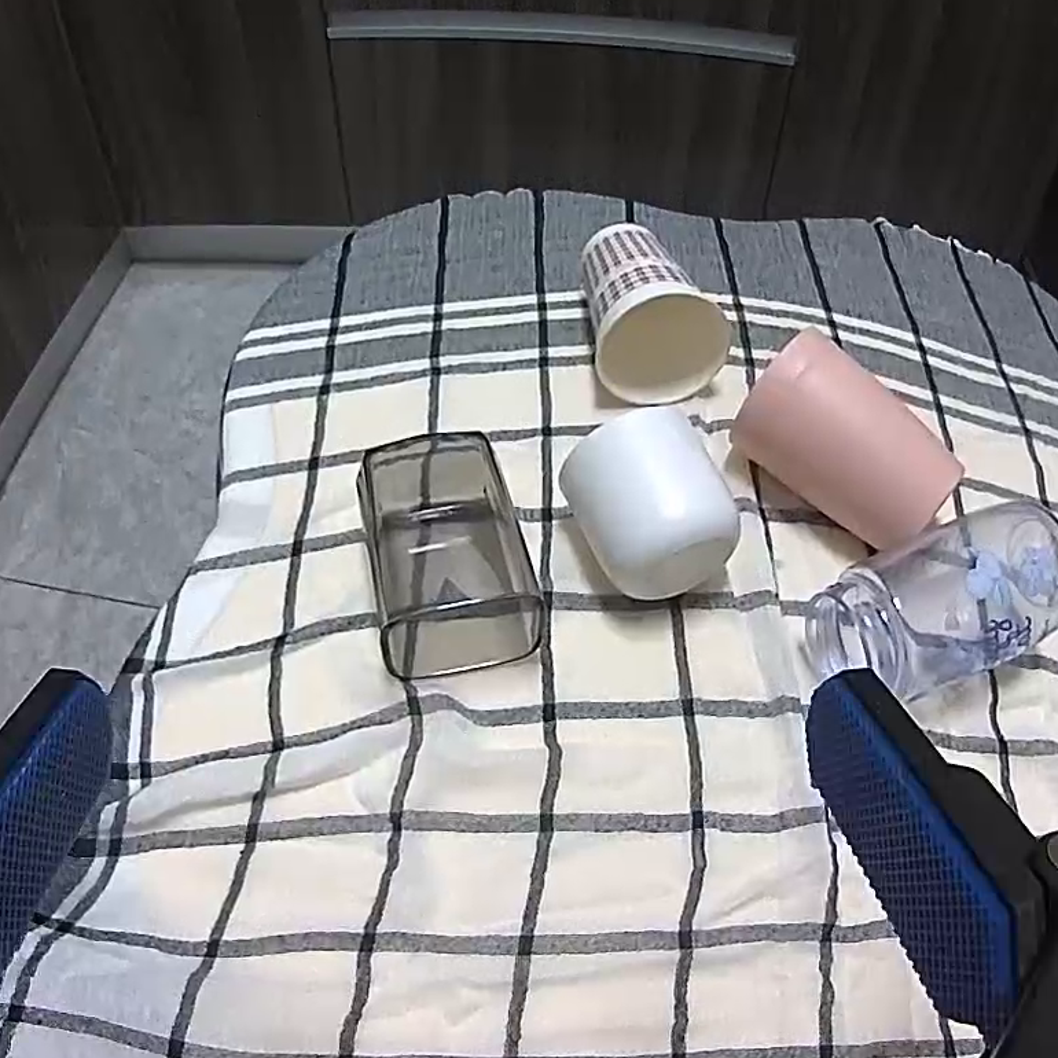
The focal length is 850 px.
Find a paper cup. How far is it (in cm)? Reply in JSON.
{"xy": [651, 329], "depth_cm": 41.9}
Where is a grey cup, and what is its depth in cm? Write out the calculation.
Position in the image: (449, 557)
Endpoints: (371, 568), (524, 539)
Size in the image = √((524 − 371)² + (568 − 539)²) = 156 px
Physical size ≈ 7.2 cm
Distance = focal length × physical size / size in the image = 850 × 7.2 / 156 = 39.2 cm
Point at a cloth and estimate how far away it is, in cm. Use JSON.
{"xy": [469, 881], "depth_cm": 29.2}
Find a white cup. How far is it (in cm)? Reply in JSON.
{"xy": [651, 500], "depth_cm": 34.0}
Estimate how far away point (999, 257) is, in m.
1.042
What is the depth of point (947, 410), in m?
0.440
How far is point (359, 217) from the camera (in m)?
1.193
